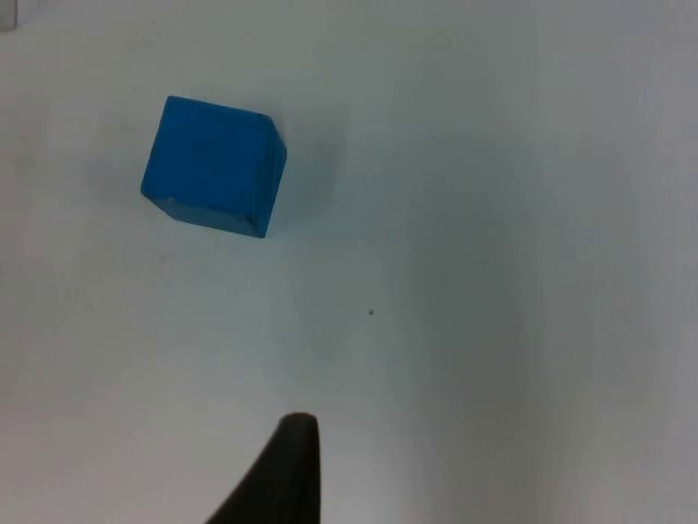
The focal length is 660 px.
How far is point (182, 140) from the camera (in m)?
0.308
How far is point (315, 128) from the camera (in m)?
0.358
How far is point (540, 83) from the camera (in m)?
0.353
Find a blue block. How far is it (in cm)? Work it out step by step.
Position in the image: (216, 163)
Edges: (152, 150), (279, 182)
Apparent size = sqrt((279 - 152)^2 + (182 - 150)^2) = 131 px
True size: about 6.6 cm
Distance from the camera = focal length * true size / apparent size = 660 * 6.6 / 131 = 33.3 cm
